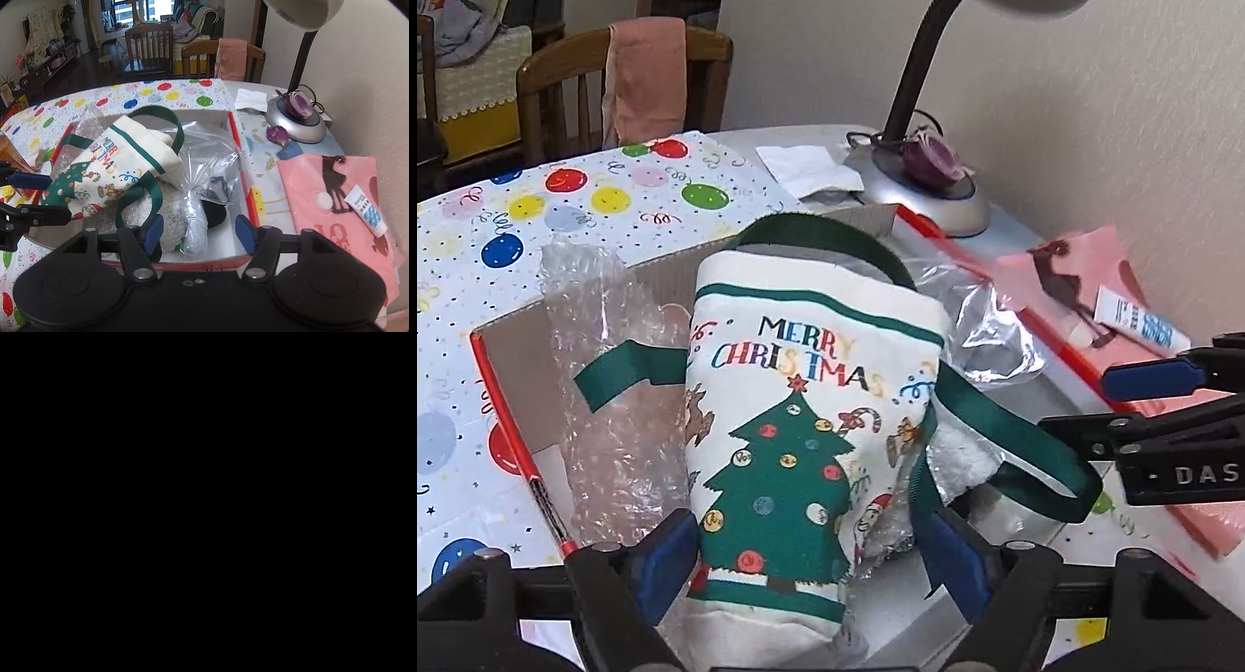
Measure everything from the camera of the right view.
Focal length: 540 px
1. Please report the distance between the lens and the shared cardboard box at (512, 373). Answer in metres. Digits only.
0.220
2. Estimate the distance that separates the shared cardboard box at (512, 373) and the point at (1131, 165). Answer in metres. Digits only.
0.627
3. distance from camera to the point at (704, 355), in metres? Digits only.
0.197
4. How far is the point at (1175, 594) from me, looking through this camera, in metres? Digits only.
0.068
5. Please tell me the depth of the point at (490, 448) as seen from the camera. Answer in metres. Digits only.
0.262
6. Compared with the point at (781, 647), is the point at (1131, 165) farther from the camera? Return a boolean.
True
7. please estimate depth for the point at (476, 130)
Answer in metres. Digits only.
1.365
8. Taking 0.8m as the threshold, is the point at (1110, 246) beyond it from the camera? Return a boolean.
False
